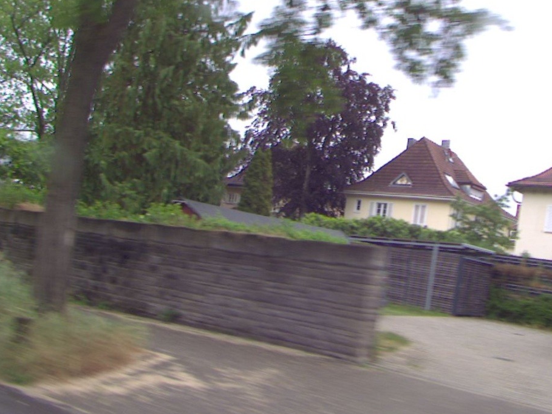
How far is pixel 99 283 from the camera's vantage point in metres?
12.0

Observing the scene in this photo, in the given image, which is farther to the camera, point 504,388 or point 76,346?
point 504,388

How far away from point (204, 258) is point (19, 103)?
2820 cm

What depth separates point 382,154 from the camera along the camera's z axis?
50.8 meters

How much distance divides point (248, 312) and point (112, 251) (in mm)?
3567

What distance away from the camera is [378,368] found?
8.20 meters

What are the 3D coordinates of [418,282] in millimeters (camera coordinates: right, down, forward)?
(5281, 2679, 21714)

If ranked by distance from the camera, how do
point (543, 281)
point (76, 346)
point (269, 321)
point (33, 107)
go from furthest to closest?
point (33, 107) > point (543, 281) > point (269, 321) > point (76, 346)

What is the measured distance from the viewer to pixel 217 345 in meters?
8.84

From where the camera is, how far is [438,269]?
21.2m

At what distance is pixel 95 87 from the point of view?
771 centimetres

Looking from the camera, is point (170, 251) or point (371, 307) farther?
point (170, 251)

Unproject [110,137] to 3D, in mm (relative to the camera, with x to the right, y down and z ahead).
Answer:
(-6506, -2603, 25244)

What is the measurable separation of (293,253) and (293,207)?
39268mm

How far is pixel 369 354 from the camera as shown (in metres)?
8.57

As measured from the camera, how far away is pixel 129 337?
7.33m

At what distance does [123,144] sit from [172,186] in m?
2.69

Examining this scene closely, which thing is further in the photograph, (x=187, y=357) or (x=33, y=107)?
(x=33, y=107)

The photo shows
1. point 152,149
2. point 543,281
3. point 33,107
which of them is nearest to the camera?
point 543,281

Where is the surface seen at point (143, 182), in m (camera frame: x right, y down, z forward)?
(-5.30, -0.90, 25.31)

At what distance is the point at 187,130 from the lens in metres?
28.8

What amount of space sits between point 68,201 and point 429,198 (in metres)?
39.7

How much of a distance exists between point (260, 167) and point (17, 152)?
1330 centimetres
